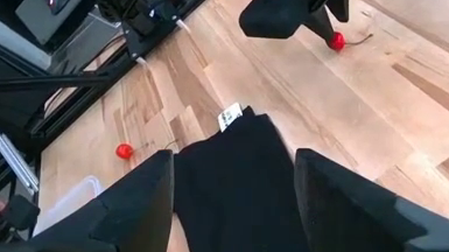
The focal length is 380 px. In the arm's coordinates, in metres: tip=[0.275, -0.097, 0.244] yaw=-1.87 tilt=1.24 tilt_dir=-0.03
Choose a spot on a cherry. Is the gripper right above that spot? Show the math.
Cherry: at (337, 41)
Going straight down, the gripper lands: below the image
Error right in the image ~ 0.011 m
Error up in the image ~ 0.304 m
Image right, in the arm's axes = (cos(yaw), sin(yaw)) = (cos(-1.87), sin(-1.87)) = (-0.295, -0.956)
Image up, in the arm's axes = (-sin(yaw), cos(yaw)) = (0.956, -0.295)
Move = error right * image right + error up * image up = 0.011 * (-0.295, -0.956) + 0.304 * (0.956, -0.295) = (0.287, -0.100) m
Target = tip + move = (0.275, -0.097) + (0.287, -0.100) = (0.562, -0.197) m
Length of the move = sqrt(0.287**2 + (-0.100)**2) = 0.304 m
Lined up (within 0.02 m)? 0.304 >= 0.02, so no
